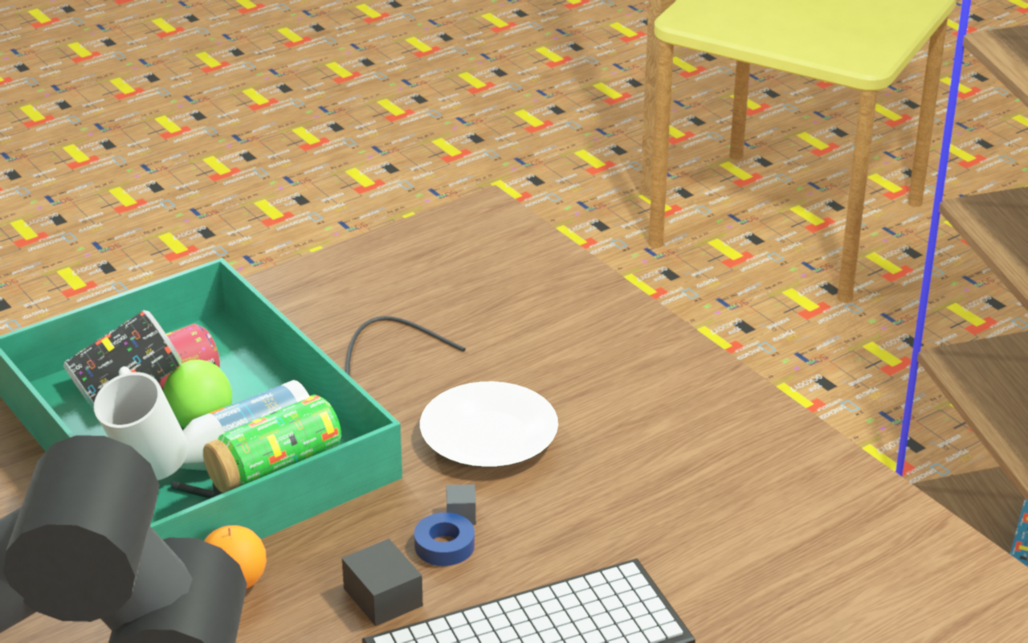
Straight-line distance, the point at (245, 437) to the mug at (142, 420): 0.11 meters.
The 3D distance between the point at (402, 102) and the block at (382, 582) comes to 2.37 meters.
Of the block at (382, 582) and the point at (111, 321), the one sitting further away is the point at (111, 321).
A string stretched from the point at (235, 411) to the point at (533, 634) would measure 0.44 meters.
